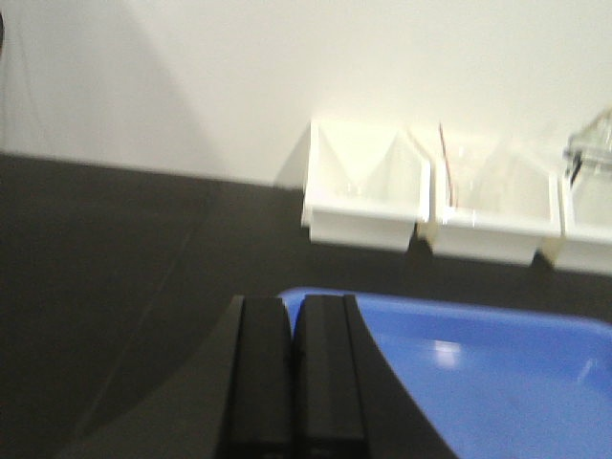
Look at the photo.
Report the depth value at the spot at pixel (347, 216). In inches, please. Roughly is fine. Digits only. 24
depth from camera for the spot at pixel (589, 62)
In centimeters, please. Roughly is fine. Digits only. 75
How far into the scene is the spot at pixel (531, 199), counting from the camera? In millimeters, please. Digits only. 648
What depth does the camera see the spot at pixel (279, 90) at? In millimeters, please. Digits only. 770
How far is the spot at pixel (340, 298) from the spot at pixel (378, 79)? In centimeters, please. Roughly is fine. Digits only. 70
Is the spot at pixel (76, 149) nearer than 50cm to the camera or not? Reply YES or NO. NO
